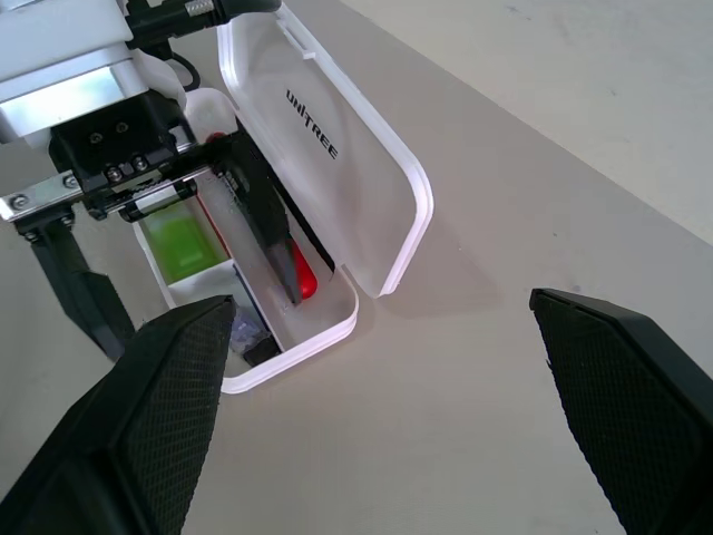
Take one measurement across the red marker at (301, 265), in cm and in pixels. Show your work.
Physical span ≈ 3.3 cm
Endpoints: (293, 239), (311, 294)
Apparent span = √((311 − 293)² + (294 − 239)²) = 58 px
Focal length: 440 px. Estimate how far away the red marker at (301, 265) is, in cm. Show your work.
Distance = focal length × physical span / apparent span = 440 × 3.3 / 58 = 25.0 cm
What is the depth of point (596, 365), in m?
0.077
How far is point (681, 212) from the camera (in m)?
0.314
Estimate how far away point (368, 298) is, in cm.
25.1
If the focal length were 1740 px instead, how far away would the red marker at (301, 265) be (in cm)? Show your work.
Distance = focal length × physical span / apparent span = 1740 × 3.3 / 58 = 99.0 cm
